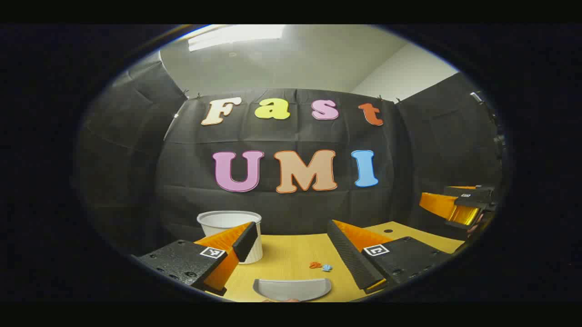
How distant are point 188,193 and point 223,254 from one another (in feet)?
2.546

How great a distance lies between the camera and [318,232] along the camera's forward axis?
0.628 meters

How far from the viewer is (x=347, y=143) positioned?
671 millimetres

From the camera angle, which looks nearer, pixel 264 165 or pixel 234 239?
pixel 234 239

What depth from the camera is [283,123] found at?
2.279 ft

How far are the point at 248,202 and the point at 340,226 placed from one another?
1.934 ft

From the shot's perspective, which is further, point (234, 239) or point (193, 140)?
point (193, 140)

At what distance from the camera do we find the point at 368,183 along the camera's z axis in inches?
25.68

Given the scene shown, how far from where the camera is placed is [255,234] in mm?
134

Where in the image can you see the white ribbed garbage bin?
(257, 245)

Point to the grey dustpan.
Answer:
(291, 288)

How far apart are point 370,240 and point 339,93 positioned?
874 millimetres

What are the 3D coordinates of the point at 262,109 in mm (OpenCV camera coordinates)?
(-154, -337, 711)

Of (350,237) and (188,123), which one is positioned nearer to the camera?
(350,237)

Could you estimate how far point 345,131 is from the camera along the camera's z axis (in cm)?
68.3

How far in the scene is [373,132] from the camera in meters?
0.678

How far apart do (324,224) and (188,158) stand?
822mm

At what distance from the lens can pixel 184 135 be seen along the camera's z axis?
0.677 m

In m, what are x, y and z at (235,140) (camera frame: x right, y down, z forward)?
(-0.282, -0.140, 0.682)
